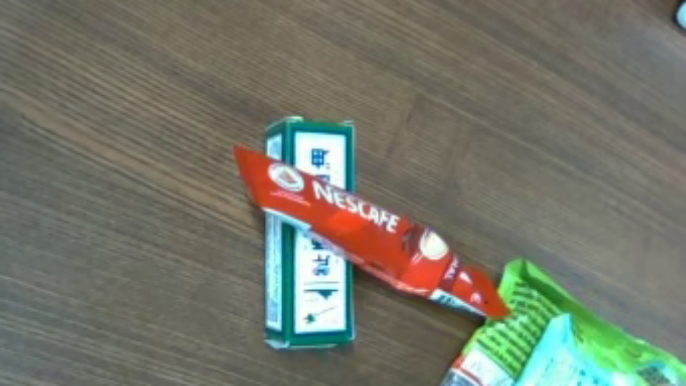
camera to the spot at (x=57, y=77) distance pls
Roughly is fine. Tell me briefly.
It's about 0.26 meters away.

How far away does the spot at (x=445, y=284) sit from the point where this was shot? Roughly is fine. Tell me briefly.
It's about 0.30 meters away.

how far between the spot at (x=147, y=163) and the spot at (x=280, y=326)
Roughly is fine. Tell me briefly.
0.09 meters

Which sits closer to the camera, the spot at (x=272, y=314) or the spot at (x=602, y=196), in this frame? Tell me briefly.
The spot at (x=272, y=314), it seems.

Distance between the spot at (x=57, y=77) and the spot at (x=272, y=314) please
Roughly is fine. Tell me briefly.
Somewhere around 0.13 meters.

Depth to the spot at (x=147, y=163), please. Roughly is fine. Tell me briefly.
That's 0.27 meters.

